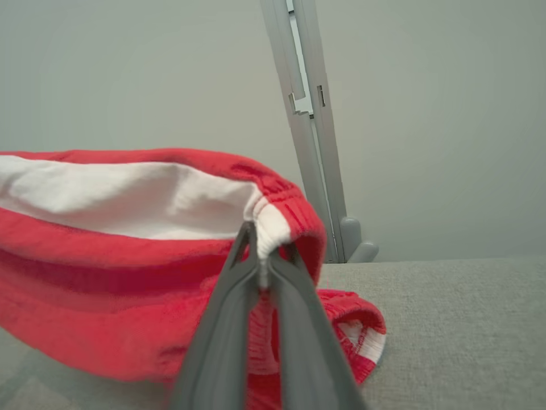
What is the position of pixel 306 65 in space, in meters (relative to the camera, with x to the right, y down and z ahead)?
(0.055, -0.226, 0.458)

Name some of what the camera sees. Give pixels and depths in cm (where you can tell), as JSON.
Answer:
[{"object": "grey metal post", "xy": [310, 142], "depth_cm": 51.7}, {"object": "garment", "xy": [61, 256]}]

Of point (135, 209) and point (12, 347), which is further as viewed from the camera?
point (12, 347)

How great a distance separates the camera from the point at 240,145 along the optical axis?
54.4 centimetres

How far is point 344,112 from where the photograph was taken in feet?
1.579

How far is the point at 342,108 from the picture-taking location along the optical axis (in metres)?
0.479

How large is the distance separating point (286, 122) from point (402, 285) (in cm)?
34.6

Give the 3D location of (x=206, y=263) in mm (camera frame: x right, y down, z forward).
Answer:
(-28, 24, 116)

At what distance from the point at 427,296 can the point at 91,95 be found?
68.2 centimetres

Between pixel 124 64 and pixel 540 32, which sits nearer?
pixel 540 32

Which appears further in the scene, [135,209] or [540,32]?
[540,32]

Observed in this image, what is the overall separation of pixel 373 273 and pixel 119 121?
57.7 centimetres

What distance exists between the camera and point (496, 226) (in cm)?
51.2

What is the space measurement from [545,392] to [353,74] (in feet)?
1.406

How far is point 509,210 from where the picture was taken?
49.4 cm

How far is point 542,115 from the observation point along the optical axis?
41.6 centimetres

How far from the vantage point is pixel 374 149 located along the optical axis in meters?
0.499

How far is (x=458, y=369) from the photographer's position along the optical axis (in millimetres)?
174
